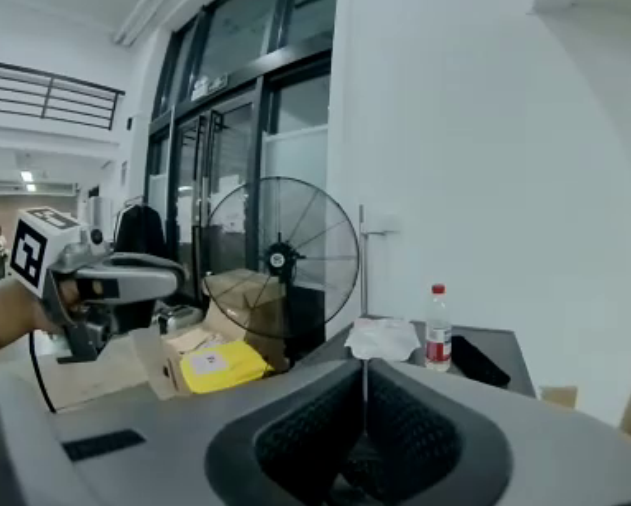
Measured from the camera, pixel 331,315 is 128.7cm away.
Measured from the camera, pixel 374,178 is 124.5cm away.
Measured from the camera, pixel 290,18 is 208.5cm away.
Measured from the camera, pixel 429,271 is 112.8cm away.
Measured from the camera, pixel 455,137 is 98.6cm away.
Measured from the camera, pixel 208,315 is 188.6cm away.
